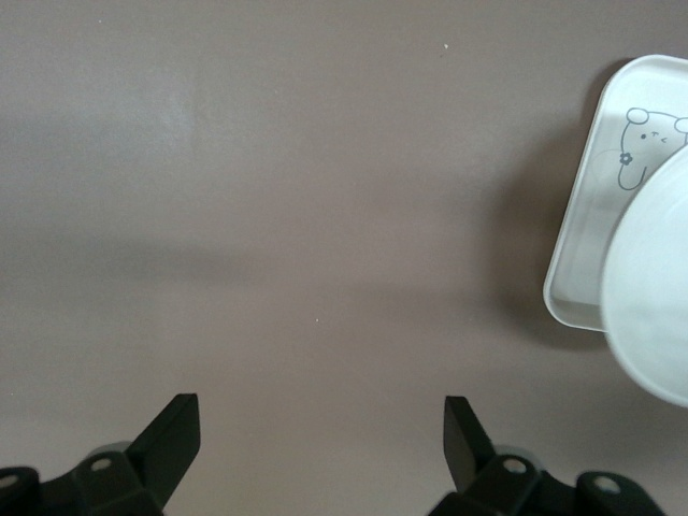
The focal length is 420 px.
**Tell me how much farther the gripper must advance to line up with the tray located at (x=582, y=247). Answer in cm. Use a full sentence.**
Along the gripper's pointing direction, the tray located at (x=582, y=247) lies ahead of the fingertips by 19.7 cm.

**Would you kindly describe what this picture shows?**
A robot's black gripper fingers reach in over a plain greyish-brown surface, with a white rounded-corner tray bearing a cartoon animal and a round white item overlapping it at the right edge.

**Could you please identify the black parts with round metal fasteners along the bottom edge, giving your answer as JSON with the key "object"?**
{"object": "gripper fingers"}

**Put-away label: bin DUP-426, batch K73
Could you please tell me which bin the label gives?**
The label gives bin DUP-426.

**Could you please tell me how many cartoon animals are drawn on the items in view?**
There is one cartoon animal drawn.

